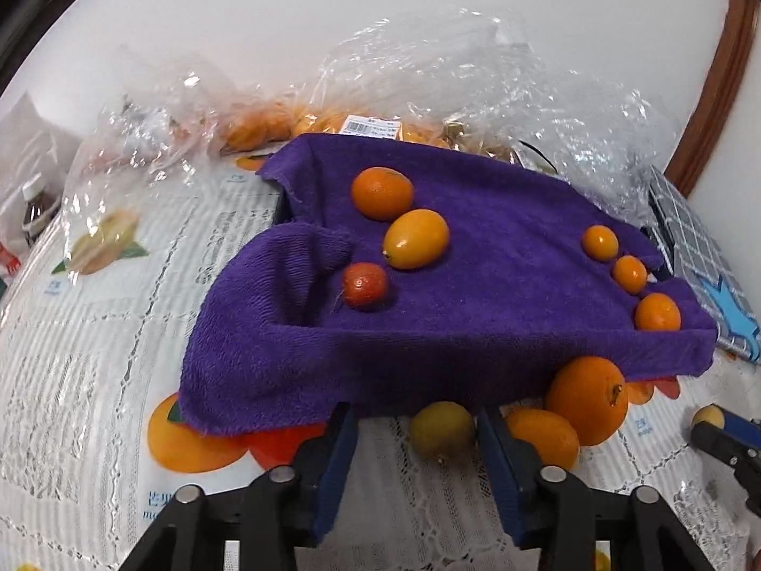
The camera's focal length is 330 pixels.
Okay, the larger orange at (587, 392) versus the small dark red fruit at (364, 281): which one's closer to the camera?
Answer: larger orange
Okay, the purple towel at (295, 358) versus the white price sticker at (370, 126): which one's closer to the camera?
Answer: purple towel
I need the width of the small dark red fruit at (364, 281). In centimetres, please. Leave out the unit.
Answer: 2.1
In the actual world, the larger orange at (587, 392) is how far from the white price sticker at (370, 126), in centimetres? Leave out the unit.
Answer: 30.4
